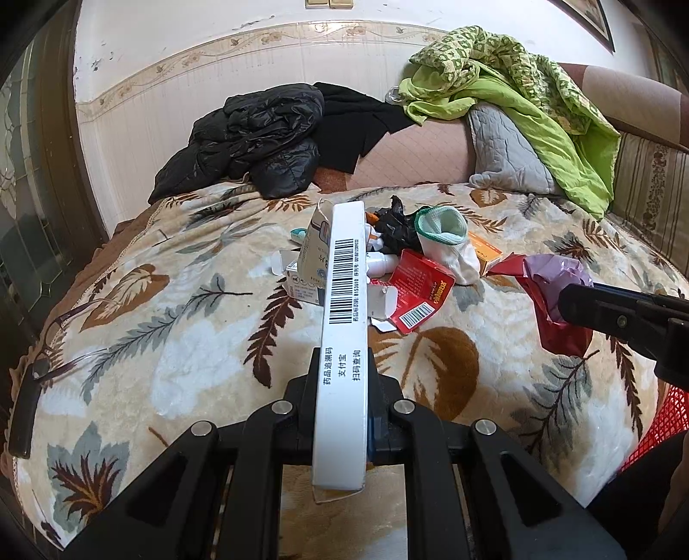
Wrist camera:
Q: I'd like the distance from the camera to pixel (367, 61). (in inches)
A: 27.2 inches
Q: What depth does the camera see pixel (344, 103) at, in inches?
A: 25.2 inches
Q: Distance of pixel (498, 103) relative to pixel (513, 190), in inches?
A: 11.6 inches
Q: Which of pixel (513, 190) and pixel (525, 426) is at the front, depth-wise?
A: Pixel (525, 426)
Q: Find the depth of pixel (227, 385). (in inches)
A: 7.3 inches
Q: Calculate the distance from pixel (344, 103) to pixel (525, 426). (in inches)
A: 32.3 inches
